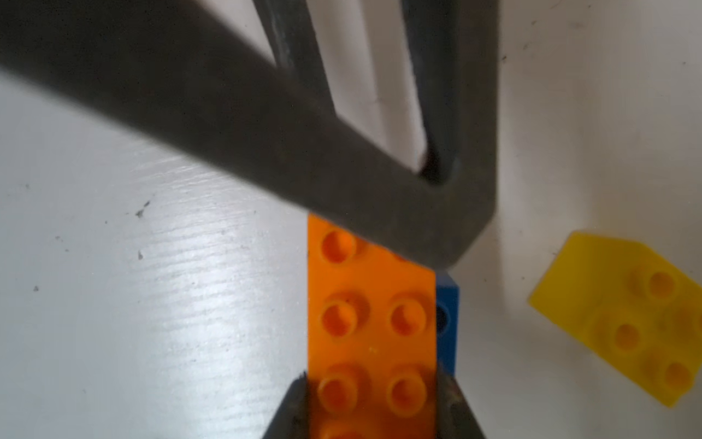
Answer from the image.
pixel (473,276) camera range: 144 millimetres
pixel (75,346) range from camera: 150 millimetres
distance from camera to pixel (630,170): 139 millimetres
